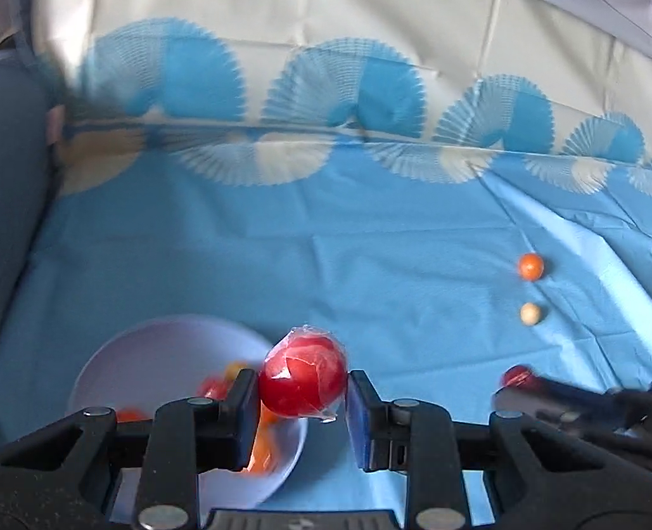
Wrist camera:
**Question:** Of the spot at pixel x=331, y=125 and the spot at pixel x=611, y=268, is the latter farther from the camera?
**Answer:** no

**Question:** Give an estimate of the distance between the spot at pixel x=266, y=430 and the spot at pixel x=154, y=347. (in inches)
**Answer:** ~5.3 in

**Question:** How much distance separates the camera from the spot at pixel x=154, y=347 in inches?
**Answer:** ~16.0 in

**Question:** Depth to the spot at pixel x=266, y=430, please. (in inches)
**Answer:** ~13.8 in

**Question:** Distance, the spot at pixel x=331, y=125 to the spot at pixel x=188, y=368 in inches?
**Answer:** ~18.1 in

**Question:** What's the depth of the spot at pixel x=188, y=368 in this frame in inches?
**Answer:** ~15.9 in

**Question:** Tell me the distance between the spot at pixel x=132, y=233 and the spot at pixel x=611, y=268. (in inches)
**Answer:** ~25.8 in

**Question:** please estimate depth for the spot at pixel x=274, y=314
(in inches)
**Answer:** ~19.1 in

